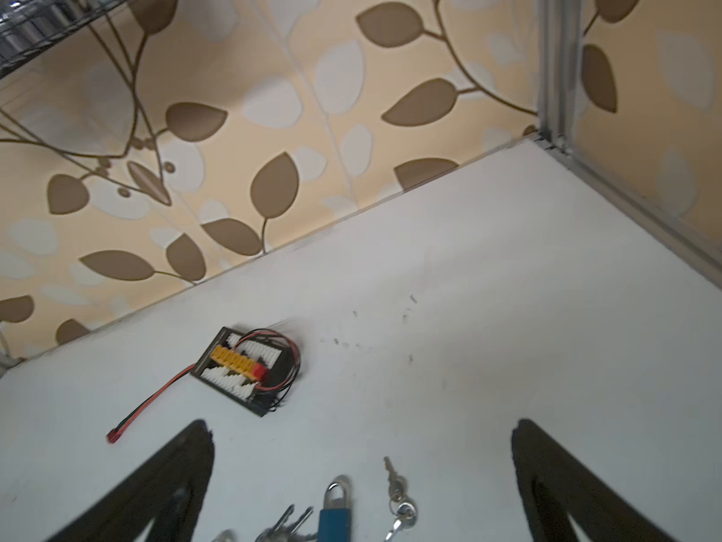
Query: Checking: how far is the spot at (6, 219) from my camera right now?
[A] 23.5 centimeters [B] 48.8 centimeters
Result: [B]
Query: camera to the spot at (96, 286) distance pls
[A] 58.8 centimeters [B] 120.4 centimeters
Result: [A]
Query: How far from the camera would you say the spot at (216, 182) is?
[A] 90.6 centimeters [B] 48.0 centimeters
Result: [B]
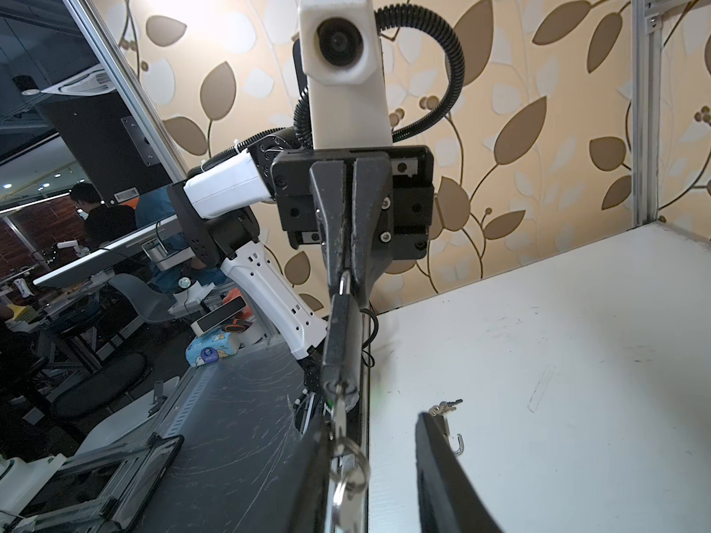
Query: Checking: how far is the spot at (164, 66) from my camera right now?
[A] 65.2 centimeters [B] 32.4 centimeters
Result: [A]
Query: camera to the spot at (432, 461) distance pls
[A] 7.2 centimeters [B] 11.1 centimeters [C] 4.7 centimeters
Result: [A]
Query: How far from the camera would you say the spot at (396, 97) is?
[A] 141.7 centimeters [B] 64.5 centimeters
Result: [B]
